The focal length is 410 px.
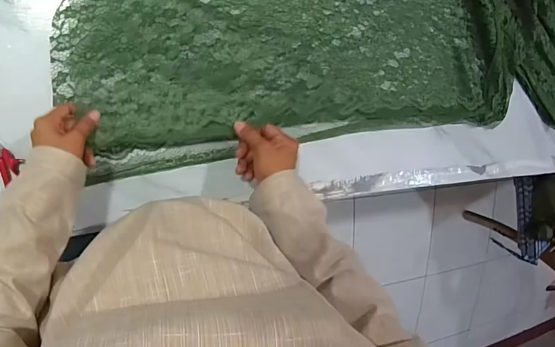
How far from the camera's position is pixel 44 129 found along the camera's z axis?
1.295 ft

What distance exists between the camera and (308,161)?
23.72 inches

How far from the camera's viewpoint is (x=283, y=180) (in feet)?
1.51

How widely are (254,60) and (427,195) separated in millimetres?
1163

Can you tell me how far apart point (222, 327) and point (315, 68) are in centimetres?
42.4

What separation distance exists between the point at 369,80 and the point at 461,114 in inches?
7.60

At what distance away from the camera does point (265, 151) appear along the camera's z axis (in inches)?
18.64

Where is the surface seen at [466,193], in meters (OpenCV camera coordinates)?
(0.825, 0.045, 1.609)

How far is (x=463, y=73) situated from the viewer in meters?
0.65

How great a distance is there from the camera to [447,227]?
5.447 feet

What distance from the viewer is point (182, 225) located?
0.38 metres

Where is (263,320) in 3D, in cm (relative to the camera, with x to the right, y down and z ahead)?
(-0.6, 8.6, 22.9)

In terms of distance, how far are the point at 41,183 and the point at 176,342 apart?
0.822 ft

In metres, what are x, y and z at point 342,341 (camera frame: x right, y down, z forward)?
(0.044, 0.097, 0.228)

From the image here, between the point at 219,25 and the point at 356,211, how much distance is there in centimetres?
109.9

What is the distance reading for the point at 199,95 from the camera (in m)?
0.51

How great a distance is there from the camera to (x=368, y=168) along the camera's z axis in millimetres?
626

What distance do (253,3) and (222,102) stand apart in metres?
0.15
